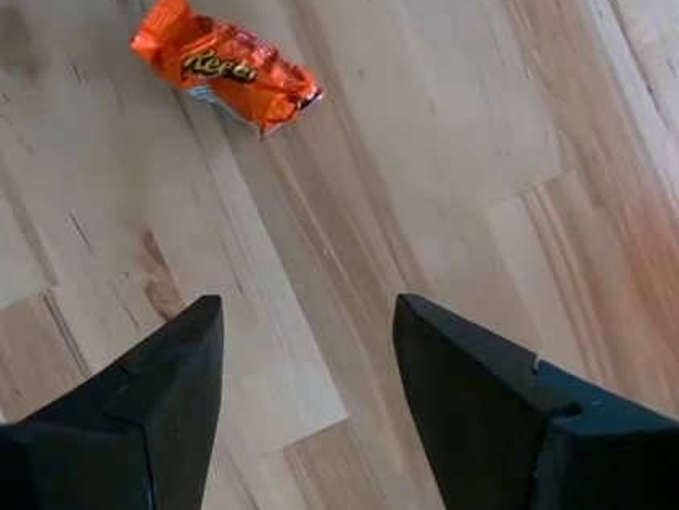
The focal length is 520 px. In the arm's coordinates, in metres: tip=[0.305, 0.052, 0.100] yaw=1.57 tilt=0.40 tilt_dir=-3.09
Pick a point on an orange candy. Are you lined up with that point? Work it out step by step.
Orange candy: pixel (209, 57)
Going straight down, the gripper lands at: (300, 280)
Error right in the picture ≈ -0.035 m
Error up in the picture ≈ 0.088 m
Picture right, in the arm's axes = (cos(yaw), sin(yaw)) = (cos(1.57), sin(1.57)) = (0.001, 1.000)
Picture up, in the arm's axes = (-sin(yaw), cos(yaw)) = (-1.000, 0.001)
Move = error right × picture right + error up × picture up = -0.035 × (0.001, 1.000) + 0.088 × (-1.000, 0.001) = (-0.088, -0.035) m
Target = tip + move = (0.305, 0.052) + (-0.088, -0.035) = (0.217, 0.017) m
Length of the move = √((-0.088)² + (-0.035)²) = 0.095 m
Lined up (within 0.02 m)? 0.095 ≥ 0.02, so no
